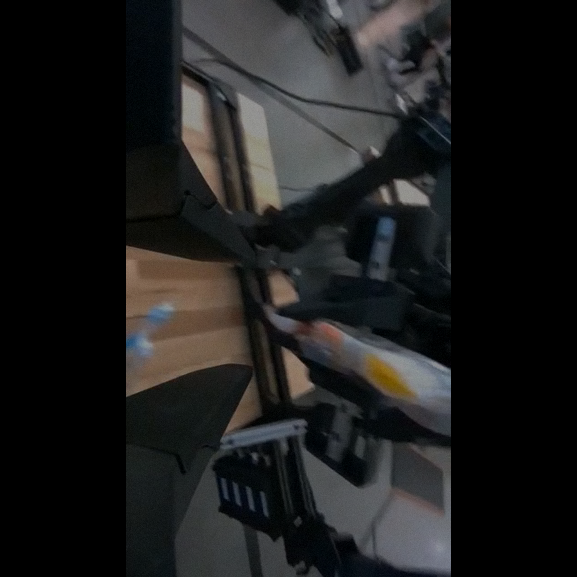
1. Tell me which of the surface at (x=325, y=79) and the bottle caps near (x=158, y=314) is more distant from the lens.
surface at (x=325, y=79)
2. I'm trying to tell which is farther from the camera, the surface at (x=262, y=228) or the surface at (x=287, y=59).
surface at (x=287, y=59)
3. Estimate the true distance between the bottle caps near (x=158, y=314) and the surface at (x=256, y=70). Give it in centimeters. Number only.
279.7
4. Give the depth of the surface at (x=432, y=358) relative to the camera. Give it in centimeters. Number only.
18.7
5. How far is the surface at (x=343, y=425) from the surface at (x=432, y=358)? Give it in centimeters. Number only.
7.5
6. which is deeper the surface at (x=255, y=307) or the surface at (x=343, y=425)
surface at (x=255, y=307)
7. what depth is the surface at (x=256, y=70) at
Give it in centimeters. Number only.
248.8
